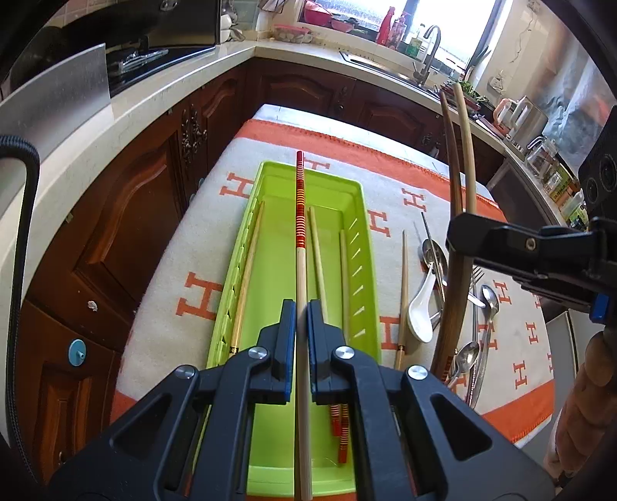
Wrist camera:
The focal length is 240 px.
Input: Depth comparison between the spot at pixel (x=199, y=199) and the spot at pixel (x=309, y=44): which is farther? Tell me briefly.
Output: Farther: the spot at pixel (x=309, y=44)
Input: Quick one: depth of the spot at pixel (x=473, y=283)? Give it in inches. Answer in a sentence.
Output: I'd estimate 11 in.
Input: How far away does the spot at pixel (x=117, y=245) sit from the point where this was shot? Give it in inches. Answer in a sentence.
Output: It's 10 in away.
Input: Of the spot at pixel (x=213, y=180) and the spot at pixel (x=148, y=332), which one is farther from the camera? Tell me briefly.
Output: the spot at pixel (x=213, y=180)
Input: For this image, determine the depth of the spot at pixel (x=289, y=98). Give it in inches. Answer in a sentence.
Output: The camera is 28 in from the spot at pixel (x=289, y=98).
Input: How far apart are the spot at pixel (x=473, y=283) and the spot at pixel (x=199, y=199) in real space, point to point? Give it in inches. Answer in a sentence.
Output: It's about 15 in.
